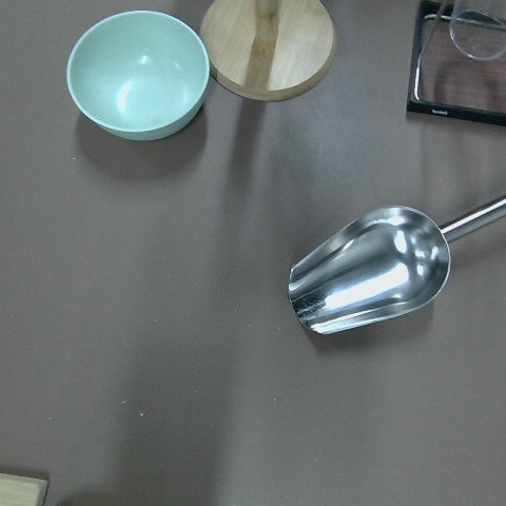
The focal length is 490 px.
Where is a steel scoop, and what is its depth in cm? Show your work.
Location: (371, 269)
Edges: (401, 205), (428, 302)
Size in the image = √((428 − 401)² + (302 − 205)²) = 101 px
Physical size ≈ 9.1 cm
Distance from the camera = focal length × physical size / size in the image = 490 × 9.1 / 101 = 44.1 cm
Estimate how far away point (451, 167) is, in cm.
50.0
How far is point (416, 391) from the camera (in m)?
0.442
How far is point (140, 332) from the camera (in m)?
0.449
